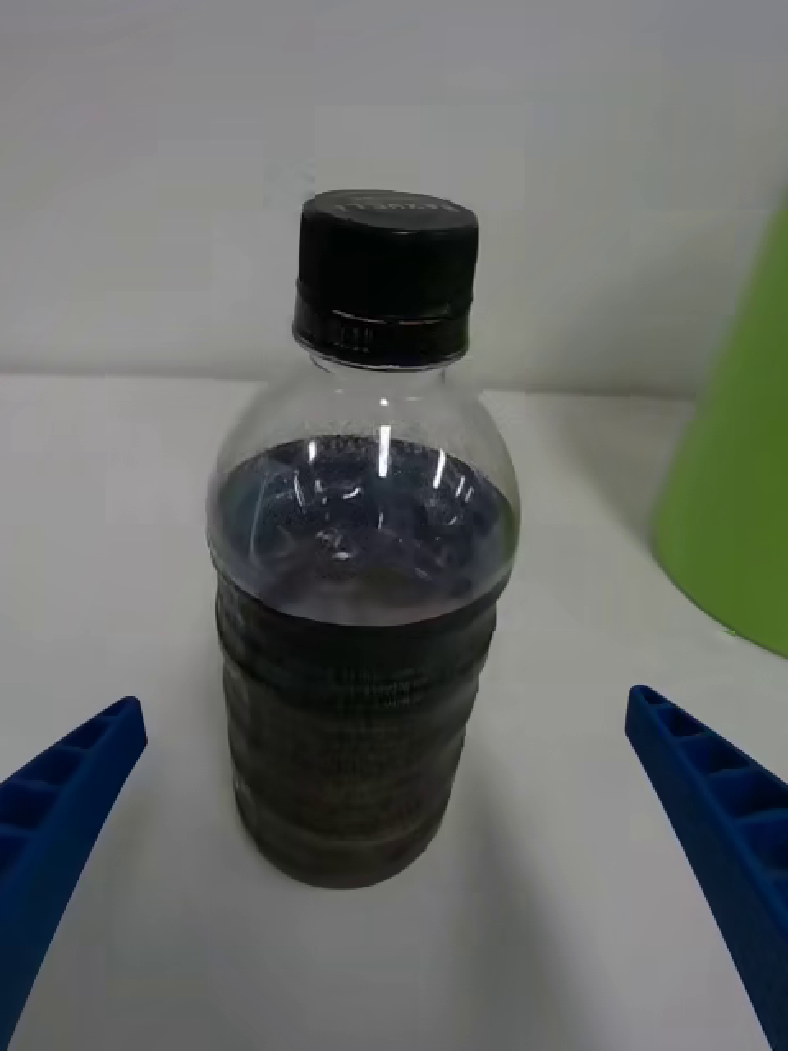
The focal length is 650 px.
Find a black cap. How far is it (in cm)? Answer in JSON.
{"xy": [386, 250], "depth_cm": 9.9}
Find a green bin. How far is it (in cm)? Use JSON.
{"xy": [733, 493], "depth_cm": 28.1}
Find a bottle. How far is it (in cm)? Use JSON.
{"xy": [363, 616], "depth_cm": 12.3}
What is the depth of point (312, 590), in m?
0.122
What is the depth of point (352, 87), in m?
0.358
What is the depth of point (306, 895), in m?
0.192
